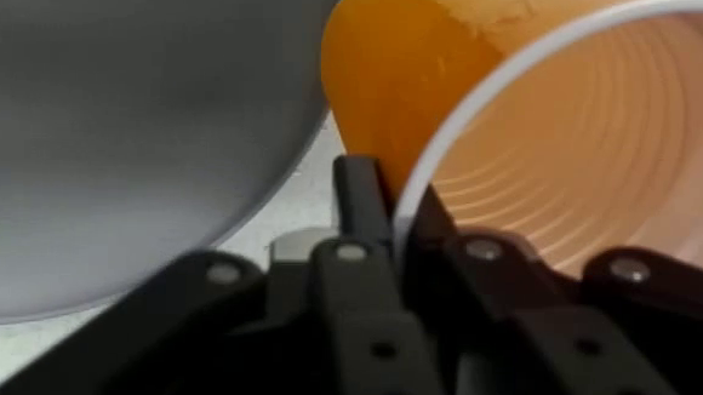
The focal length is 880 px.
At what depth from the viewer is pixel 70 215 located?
0.330 meters

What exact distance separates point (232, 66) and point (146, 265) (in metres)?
0.090

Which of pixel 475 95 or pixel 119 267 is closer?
pixel 475 95

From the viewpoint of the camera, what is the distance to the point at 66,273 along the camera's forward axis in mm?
340

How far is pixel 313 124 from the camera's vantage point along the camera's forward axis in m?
0.326

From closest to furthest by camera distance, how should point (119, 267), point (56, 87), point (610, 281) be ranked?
point (610, 281)
point (56, 87)
point (119, 267)

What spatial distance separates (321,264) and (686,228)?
114 millimetres

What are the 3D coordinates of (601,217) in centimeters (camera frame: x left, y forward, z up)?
(-5.8, 22.2, -0.4)

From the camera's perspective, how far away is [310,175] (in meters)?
0.355

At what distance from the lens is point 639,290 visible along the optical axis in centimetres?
12.6

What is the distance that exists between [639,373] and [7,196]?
0.272m

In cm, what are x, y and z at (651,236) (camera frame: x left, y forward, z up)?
(-6.7, 21.5, -0.8)

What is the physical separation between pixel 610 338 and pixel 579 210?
12.4 cm

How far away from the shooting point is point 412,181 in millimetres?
150

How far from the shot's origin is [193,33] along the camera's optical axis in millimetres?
302

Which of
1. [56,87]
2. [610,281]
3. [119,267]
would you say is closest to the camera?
[610,281]

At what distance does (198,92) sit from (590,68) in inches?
5.75

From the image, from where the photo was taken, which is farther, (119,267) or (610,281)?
(119,267)

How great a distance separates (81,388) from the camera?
96 millimetres

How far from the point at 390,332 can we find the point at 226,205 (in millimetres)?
243

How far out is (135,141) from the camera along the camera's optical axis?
0.319 metres

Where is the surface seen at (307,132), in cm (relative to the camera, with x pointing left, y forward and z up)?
(1.7, 32.8, 2.4)
